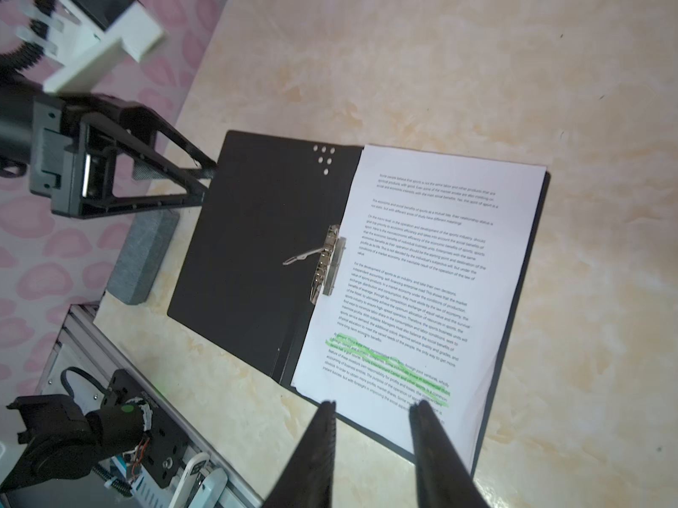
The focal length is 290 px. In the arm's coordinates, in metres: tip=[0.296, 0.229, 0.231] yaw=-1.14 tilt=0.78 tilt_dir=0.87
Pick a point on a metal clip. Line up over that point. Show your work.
Metal clip: at (329, 259)
Going straight down, the gripper lands at: (452, 352)
Error right in the picture ≈ -0.145 m
Error up in the picture ≈ 0.103 m
Picture right, in the arm's axes = (cos(yaw), sin(yaw)) = (cos(-1.14), sin(-1.14)) = (0.418, -0.909)
Picture up, in the arm's axes = (-sin(yaw), cos(yaw)) = (0.909, 0.418)
Move = error right * picture right + error up * picture up = -0.145 * (0.418, -0.909) + 0.103 * (0.909, 0.418) = (0.033, 0.175) m
New position = tip + move = (0.296, 0.229) + (0.033, 0.175) = (0.329, 0.404) m
Length of the move = sqrt(0.033^2 + 0.175^2) = 0.178 m
Lined up before moving (within 0.02 m)? 0.178 >= 0.02, so no
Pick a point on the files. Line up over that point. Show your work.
Files: at (430, 272)
Going straight down, the gripper lands at: (452, 352)
Error right in the picture ≈ -0.017 m
Error up in the picture ≈ 0.080 m
Picture right, in the arm's axes = (cos(yaw), sin(yaw)) = (cos(-1.14), sin(-1.14)) = (0.418, -0.909)
Picture up, in the arm's axes = (-sin(yaw), cos(yaw)) = (0.909, 0.418)
Move = error right * picture right + error up * picture up = -0.017 * (0.418, -0.909) + 0.080 * (0.909, 0.418) = (0.066, 0.049) m
New position = tip + move = (0.296, 0.229) + (0.066, 0.049) = (0.362, 0.278) m
Length of the move = sqrt(0.066^2 + 0.049^2) = 0.082 m
Lined up before moving (within 0.02 m)? 0.082 >= 0.02, so no
